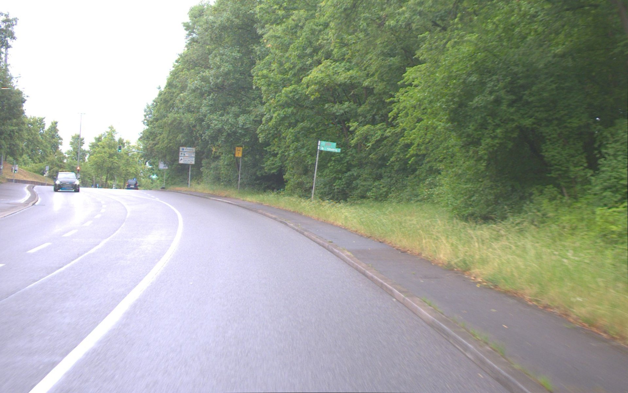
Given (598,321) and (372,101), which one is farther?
(372,101)

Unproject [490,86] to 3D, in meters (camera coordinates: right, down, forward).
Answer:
(3.84, -2.26, 24.07)

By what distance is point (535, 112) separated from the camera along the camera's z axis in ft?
78.6

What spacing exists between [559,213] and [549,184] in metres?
3.86

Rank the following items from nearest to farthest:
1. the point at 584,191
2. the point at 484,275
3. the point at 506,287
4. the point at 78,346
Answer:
the point at 78,346 < the point at 506,287 < the point at 484,275 < the point at 584,191

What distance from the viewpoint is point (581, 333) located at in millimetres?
10570

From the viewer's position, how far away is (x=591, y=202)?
2355cm

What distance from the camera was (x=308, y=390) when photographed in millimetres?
8201

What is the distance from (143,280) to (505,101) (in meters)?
10.8

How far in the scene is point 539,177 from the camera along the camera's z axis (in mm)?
27883

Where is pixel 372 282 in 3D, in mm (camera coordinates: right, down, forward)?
(880, 1294, 16337)

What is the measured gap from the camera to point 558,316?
11.9m

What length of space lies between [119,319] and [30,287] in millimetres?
3728

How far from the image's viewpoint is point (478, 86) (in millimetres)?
24045

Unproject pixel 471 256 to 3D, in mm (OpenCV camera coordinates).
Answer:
(2529, 1003, 17781)

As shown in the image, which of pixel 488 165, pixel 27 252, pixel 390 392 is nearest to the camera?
pixel 390 392

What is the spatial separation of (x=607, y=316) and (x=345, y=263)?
30.4ft

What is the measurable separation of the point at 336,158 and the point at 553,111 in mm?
25257

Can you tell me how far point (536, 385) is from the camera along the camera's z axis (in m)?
7.79

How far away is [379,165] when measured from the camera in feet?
154

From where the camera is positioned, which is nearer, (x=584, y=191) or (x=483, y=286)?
(x=483, y=286)

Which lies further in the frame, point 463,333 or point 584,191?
point 584,191

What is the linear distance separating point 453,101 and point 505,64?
72.0 inches
